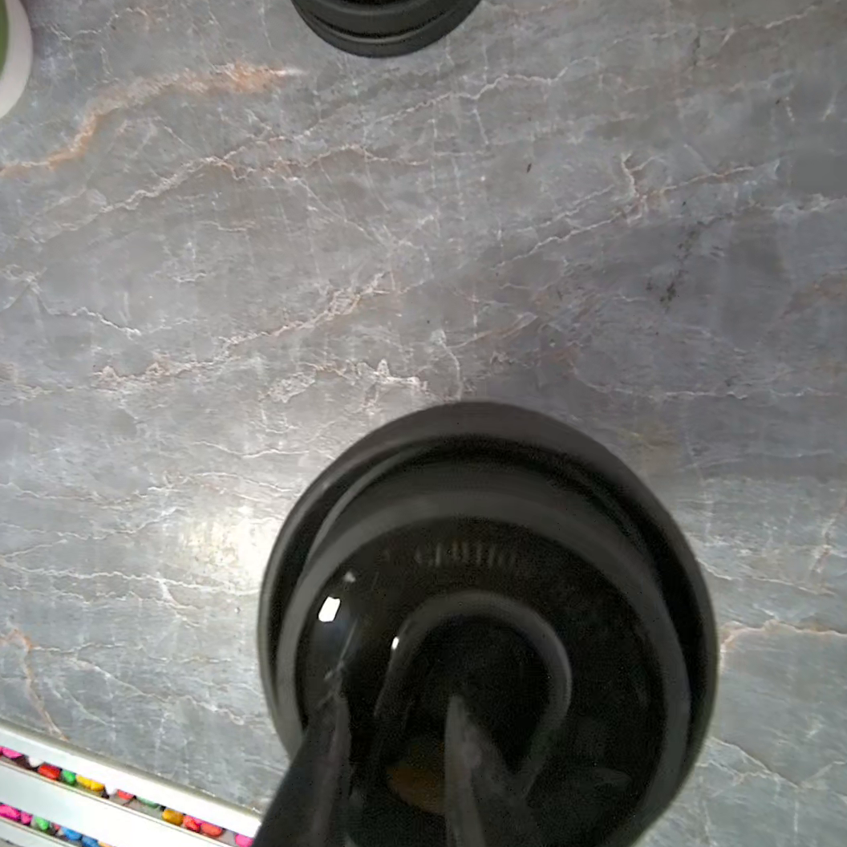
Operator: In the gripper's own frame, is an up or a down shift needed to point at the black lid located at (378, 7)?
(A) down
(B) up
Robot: (B) up
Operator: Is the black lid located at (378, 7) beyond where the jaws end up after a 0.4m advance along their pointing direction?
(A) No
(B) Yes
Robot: (A) No
